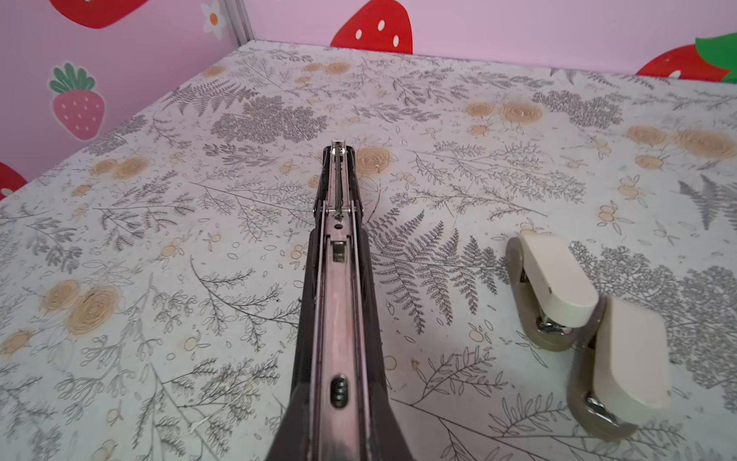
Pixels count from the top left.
camera range to the point at (264, 364)	197 millimeters
the point at (144, 44) or the point at (295, 274) farther away	the point at (144, 44)
deeper of the point at (240, 405) and the point at (88, 339)	the point at (88, 339)
closer one (the point at (158, 184), the point at (179, 69))	the point at (158, 184)
line length the point at (264, 364) to the point at (295, 274)	65 millimeters
